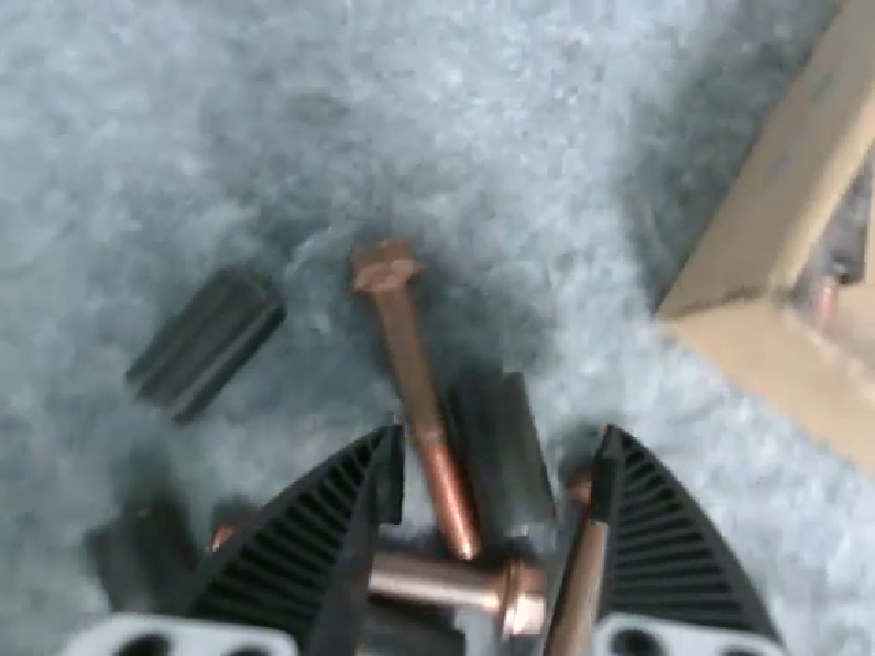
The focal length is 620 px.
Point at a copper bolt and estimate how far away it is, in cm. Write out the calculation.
Pixel: (384, 267)
Edge pixels: (380, 242), (442, 531)
Size in pixels = √((442 − 380)² + (531 − 242)²) = 296 px
Real size ≈ 7.1 cm
Distance from the camera = focal length × real size / size in pixels = 620 × 7.1 / 296 = 14.9 cm
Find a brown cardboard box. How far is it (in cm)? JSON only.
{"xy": [728, 306], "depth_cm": 12.6}
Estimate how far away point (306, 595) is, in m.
0.084
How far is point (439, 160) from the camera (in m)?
0.163
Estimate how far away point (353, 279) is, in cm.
14.9
